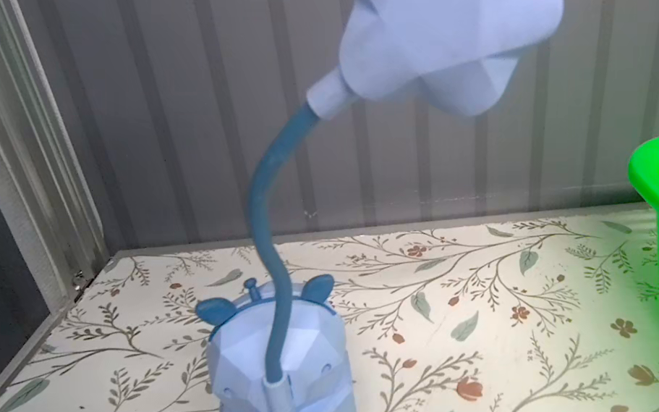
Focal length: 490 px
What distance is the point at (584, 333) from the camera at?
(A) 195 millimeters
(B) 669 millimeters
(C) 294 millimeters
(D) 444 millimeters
C
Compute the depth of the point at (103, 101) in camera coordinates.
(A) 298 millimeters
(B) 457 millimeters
B
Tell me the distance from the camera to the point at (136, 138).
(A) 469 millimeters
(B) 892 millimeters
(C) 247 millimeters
A
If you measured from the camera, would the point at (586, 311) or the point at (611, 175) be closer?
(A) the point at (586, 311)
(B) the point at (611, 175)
A
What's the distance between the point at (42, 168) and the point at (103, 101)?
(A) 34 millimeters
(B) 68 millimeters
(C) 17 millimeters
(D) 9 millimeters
B
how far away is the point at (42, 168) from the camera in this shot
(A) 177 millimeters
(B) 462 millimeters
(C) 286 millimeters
B
